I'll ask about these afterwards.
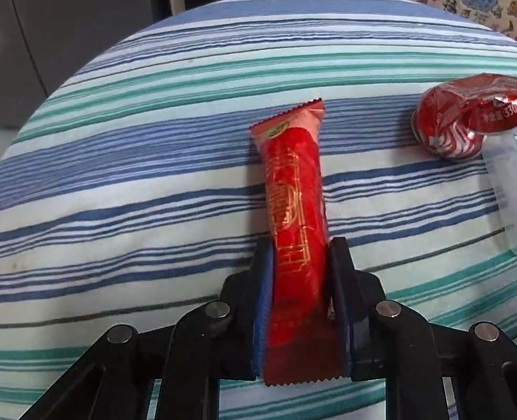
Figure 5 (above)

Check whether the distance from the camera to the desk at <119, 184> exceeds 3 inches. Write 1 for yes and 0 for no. 1
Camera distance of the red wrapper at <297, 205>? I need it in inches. 4.8 inches
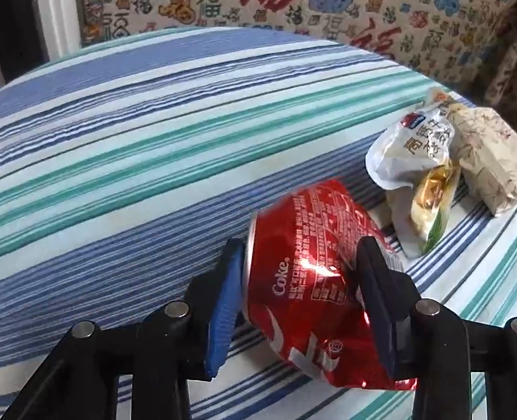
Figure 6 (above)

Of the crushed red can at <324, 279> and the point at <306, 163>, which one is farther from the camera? The point at <306, 163>
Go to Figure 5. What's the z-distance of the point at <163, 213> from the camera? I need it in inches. 6.3 inches
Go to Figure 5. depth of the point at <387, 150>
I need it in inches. 7.2 inches
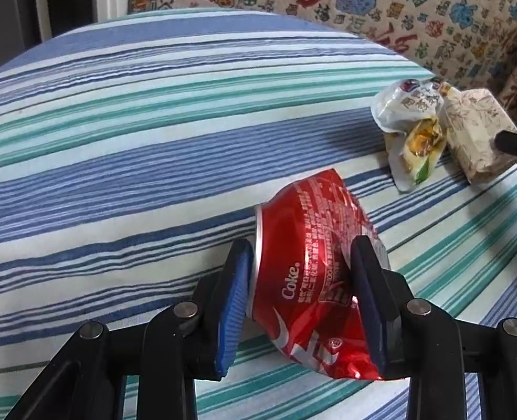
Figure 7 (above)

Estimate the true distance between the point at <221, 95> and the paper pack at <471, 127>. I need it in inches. 8.4 inches
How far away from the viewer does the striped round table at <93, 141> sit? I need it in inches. 7.8 inches
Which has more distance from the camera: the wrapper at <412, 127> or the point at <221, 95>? The point at <221, 95>
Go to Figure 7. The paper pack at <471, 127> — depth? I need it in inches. 8.9 inches
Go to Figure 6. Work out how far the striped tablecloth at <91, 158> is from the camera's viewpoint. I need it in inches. 7.6 inches
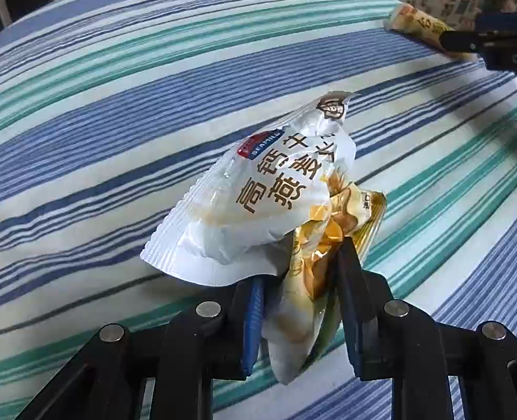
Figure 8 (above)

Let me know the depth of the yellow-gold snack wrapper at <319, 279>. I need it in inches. 4.1 inches
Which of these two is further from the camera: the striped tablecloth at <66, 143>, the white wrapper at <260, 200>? The striped tablecloth
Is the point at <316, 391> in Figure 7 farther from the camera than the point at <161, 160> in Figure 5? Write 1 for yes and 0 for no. 0
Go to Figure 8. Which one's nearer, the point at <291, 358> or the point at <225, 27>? The point at <291, 358>
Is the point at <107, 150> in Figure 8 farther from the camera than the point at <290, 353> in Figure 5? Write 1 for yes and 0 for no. 1
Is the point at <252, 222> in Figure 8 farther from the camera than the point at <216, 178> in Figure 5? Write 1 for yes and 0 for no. 0
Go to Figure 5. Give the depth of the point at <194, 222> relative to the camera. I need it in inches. 6.2 inches
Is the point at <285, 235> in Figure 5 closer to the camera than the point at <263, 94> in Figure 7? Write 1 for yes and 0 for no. 1
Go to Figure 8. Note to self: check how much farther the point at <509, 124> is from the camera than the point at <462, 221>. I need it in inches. 1.9 inches
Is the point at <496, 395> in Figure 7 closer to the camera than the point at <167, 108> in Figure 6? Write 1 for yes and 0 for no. 1
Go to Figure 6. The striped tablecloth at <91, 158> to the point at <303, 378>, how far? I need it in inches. 7.0 inches
